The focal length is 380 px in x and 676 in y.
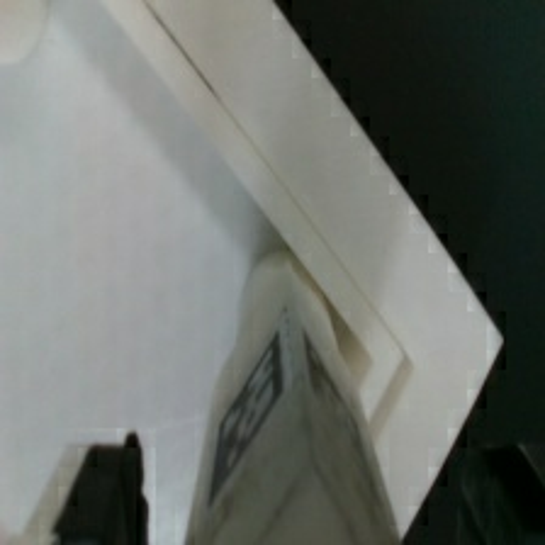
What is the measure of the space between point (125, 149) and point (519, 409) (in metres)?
0.156

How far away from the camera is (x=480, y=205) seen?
138 mm

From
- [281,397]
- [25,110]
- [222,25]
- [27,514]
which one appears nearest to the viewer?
[281,397]

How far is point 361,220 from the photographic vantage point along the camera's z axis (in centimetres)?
10.9

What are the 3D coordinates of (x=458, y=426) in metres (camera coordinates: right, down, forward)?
(0.056, 0.028, 0.119)

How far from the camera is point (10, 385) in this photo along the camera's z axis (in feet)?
0.457

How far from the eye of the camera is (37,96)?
0.125 metres

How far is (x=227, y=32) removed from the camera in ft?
0.330

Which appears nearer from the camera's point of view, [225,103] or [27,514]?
[225,103]

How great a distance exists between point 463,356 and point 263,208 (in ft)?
0.214

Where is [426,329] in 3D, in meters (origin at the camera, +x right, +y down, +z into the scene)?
(0.045, 0.010, 0.114)

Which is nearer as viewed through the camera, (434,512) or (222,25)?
(222,25)

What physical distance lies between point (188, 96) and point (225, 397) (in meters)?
0.046

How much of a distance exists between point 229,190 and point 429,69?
7.2 cm

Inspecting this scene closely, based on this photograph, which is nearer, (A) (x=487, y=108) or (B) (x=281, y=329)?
(B) (x=281, y=329)

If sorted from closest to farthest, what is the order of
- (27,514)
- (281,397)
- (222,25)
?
(281,397)
(222,25)
(27,514)

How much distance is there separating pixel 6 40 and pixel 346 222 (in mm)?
107

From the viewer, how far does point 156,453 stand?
0.144 m

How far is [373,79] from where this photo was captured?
0.131 m

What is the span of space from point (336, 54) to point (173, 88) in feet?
0.185

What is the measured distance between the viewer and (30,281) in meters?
0.134

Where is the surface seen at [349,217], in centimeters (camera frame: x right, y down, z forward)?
(2.1, -0.8, 10.9)

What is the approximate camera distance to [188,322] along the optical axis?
13.7cm
